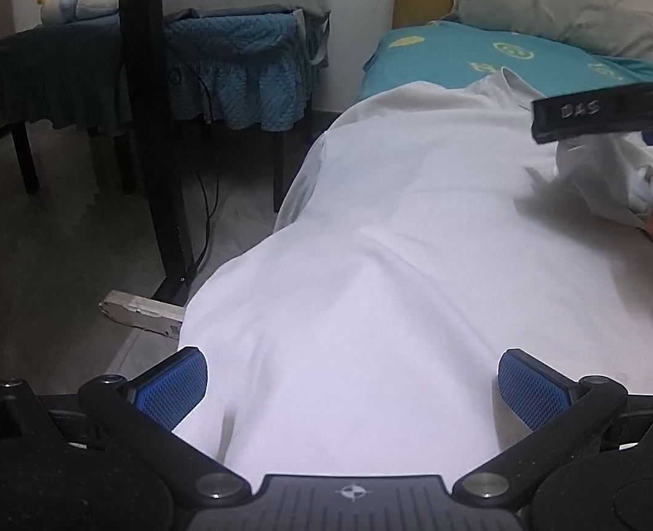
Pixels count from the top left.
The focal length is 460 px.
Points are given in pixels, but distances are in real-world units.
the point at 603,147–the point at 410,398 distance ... 7.4 in
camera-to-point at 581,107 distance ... 7.4 in
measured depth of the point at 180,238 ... 30.1 in
